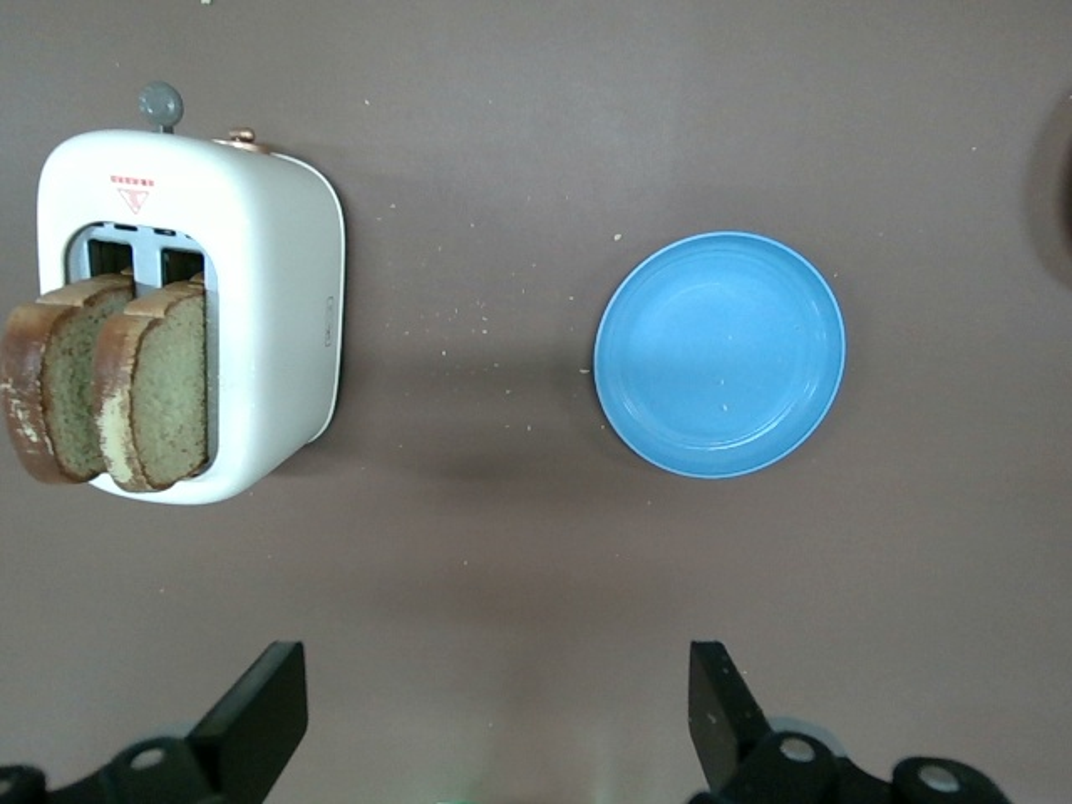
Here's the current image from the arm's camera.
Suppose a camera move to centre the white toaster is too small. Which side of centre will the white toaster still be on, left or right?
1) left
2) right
1)

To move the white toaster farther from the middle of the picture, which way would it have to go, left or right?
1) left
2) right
1)

